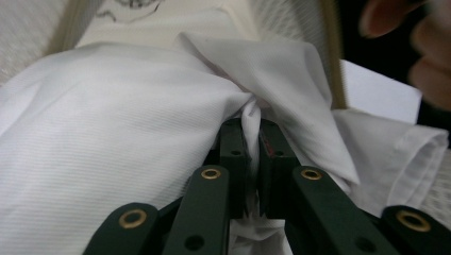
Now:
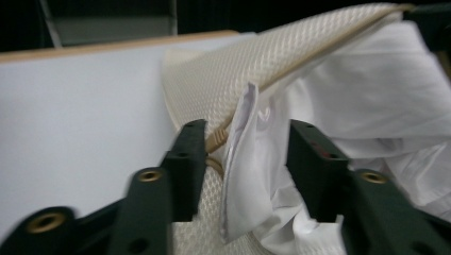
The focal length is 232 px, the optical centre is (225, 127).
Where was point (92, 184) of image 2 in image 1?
out of view
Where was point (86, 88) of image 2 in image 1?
out of view
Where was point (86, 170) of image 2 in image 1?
out of view
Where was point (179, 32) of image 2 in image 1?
out of view
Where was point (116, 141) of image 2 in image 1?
out of view
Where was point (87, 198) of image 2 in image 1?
out of view
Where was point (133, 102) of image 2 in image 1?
out of view
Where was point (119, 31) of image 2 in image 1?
out of view
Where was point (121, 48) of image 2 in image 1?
out of view
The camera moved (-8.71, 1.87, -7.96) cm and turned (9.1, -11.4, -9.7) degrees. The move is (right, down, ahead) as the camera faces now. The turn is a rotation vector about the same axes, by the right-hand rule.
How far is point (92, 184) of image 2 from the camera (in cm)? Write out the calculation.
Same point in image 1: out of view, so can't triangulate
Depth by eye ≈ 19.1 cm
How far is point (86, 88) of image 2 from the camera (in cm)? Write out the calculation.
Same point in image 1: out of view, so can't triangulate
Depth by eye ≈ 30.0 cm
